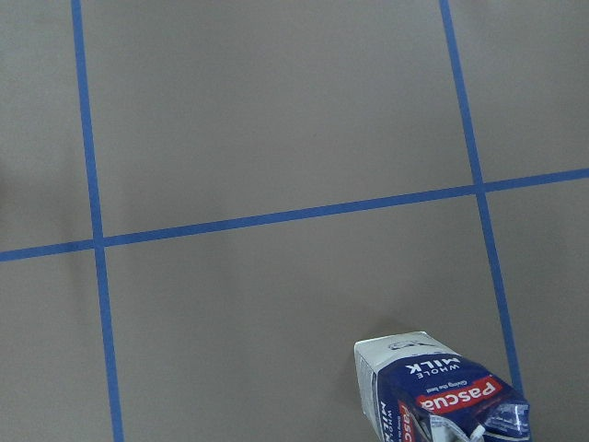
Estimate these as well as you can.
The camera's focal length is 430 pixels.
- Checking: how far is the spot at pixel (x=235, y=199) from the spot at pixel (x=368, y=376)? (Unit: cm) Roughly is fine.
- About 22 centimetres, straight-line.
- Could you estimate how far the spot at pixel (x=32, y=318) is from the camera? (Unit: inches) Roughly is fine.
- About 17 inches from the camera.
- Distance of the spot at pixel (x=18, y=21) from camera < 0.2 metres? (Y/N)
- N
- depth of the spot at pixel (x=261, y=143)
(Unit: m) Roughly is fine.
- Roughly 0.46 metres from the viewpoint.
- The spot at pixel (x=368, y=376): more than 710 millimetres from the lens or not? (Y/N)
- N
